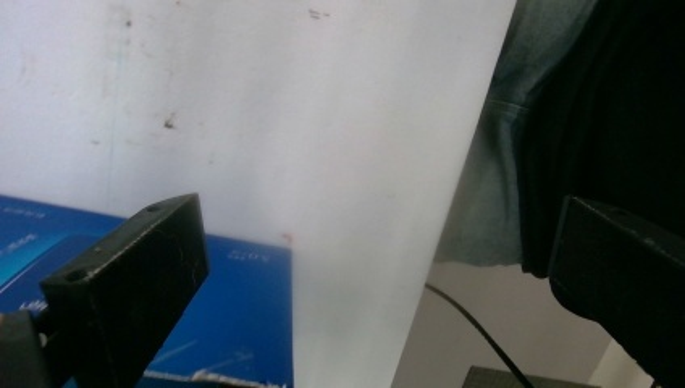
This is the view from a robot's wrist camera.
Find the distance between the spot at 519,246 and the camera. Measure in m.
It's about 0.469m away.
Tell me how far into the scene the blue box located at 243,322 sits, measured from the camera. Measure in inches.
The depth is 8.1in.
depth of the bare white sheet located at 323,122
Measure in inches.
It's 11.7in away.
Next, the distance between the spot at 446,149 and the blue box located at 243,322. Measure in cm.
approx 22.4cm
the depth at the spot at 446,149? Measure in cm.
It's 32.0cm away.
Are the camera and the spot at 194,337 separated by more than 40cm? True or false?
false
